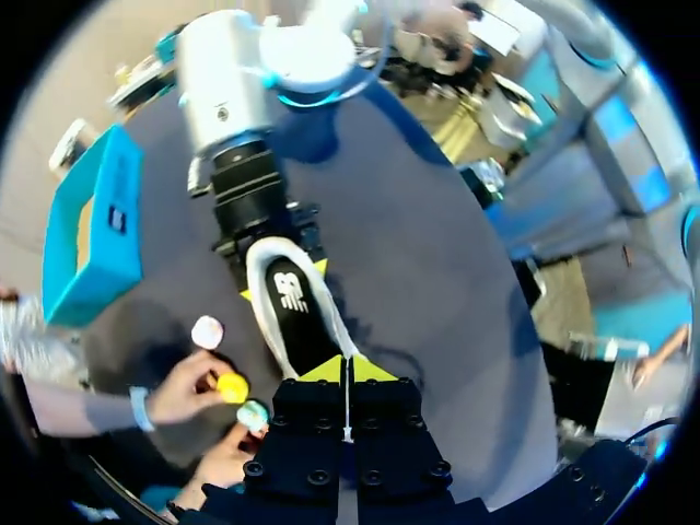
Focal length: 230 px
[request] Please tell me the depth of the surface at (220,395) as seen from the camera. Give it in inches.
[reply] 10.0 in.
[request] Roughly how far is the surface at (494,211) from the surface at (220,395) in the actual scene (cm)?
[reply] 91.6 cm.
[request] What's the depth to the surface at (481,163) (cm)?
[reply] 92.7 cm.
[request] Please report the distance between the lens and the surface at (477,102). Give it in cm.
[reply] 158.0 cm.
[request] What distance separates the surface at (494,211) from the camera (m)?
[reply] 0.694 m.
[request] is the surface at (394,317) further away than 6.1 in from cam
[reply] Yes.
